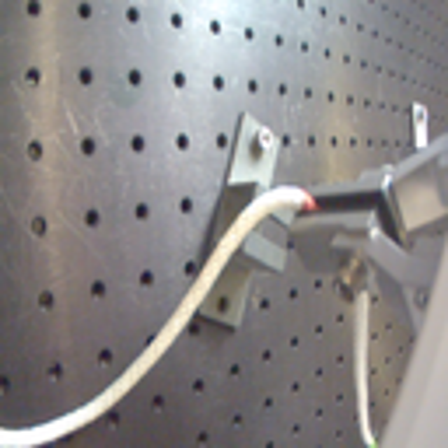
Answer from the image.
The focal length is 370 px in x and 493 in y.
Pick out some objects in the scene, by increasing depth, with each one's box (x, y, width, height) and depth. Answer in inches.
- gray metal bracket: [200, 112, 94, 217]; 8.3 in
- gray metal bracket: [410, 102, 17, 48]; 13.4 in

